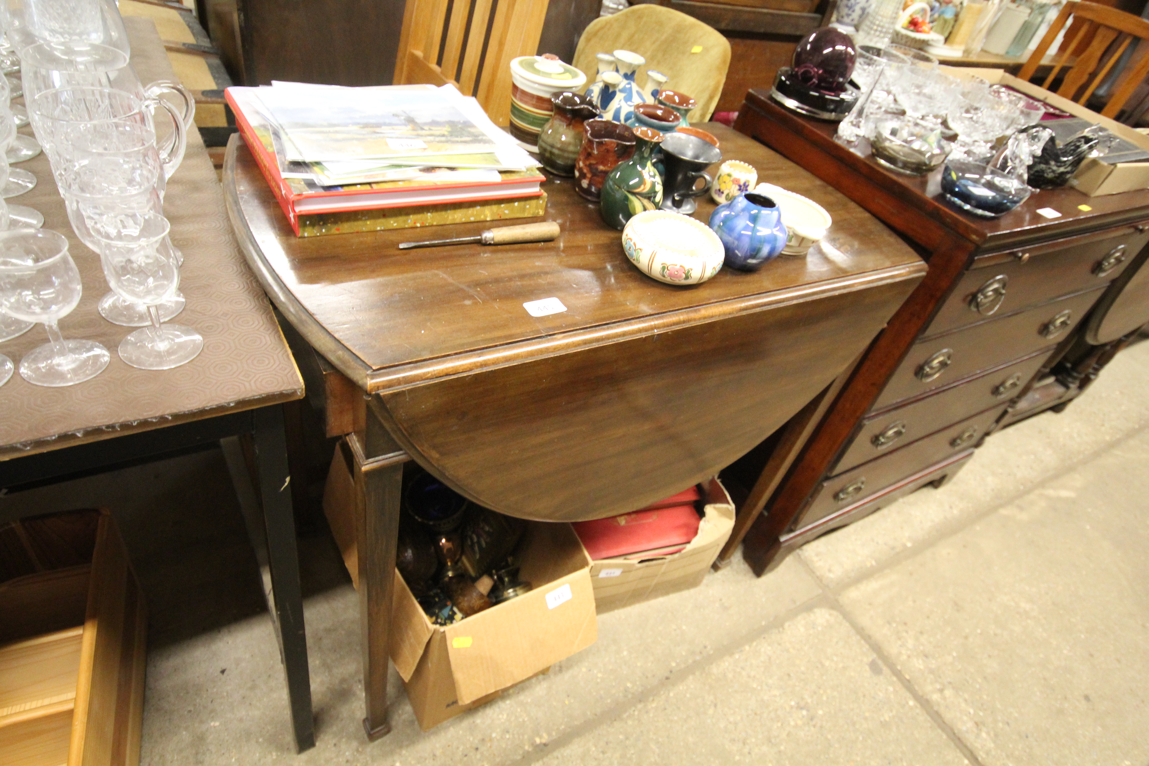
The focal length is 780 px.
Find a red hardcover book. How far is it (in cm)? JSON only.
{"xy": [364, 193], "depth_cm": 86.9}
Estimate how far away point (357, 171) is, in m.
0.869
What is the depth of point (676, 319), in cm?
88.8
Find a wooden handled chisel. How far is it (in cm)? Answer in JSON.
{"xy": [499, 235], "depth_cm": 93.6}
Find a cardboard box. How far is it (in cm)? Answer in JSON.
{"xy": [488, 632], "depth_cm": 114.6}
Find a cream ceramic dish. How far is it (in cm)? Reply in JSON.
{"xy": [672, 247], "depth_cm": 95.8}
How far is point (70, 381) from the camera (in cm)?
73.3
